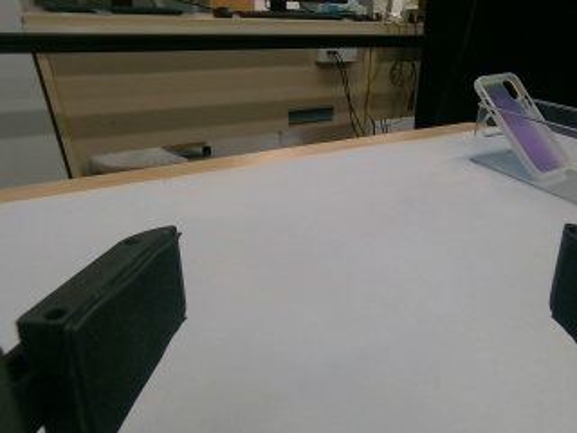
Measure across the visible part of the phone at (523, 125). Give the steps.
True size ≈ 14.7 cm
Edge pixels: (491, 76), (555, 174)
Size in pixels = √((555 - 491)² + (174 - 76)²) = 117 px
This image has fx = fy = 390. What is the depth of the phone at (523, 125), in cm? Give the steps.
Depth = focal length × true size / size in pixels = 390 × 14.7 / 117 = 49.0 cm
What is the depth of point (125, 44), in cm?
94.2
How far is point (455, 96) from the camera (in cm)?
134.8
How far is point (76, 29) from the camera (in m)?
1.114
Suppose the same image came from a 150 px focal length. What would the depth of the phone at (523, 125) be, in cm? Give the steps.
Depth = focal length × true size / size in pixels = 150 × 14.7 / 117 = 18.8 cm
